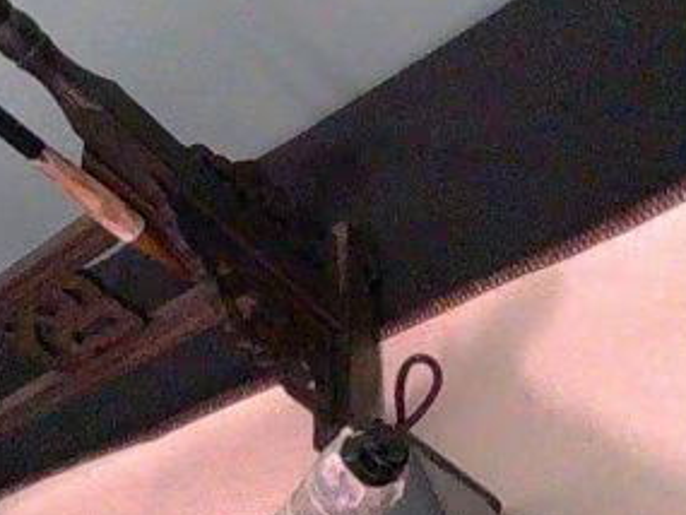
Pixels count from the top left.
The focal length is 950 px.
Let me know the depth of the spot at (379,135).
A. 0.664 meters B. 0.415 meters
B. 0.415 meters

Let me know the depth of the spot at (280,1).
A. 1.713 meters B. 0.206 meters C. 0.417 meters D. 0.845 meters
C. 0.417 meters

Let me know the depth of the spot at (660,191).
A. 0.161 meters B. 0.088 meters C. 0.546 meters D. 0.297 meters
D. 0.297 meters

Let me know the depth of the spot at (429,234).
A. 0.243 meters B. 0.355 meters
B. 0.355 meters

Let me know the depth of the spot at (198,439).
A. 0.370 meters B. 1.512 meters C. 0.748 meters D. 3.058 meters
A. 0.370 meters

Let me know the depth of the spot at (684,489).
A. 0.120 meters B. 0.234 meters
B. 0.234 meters

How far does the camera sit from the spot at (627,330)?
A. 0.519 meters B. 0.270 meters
B. 0.270 meters

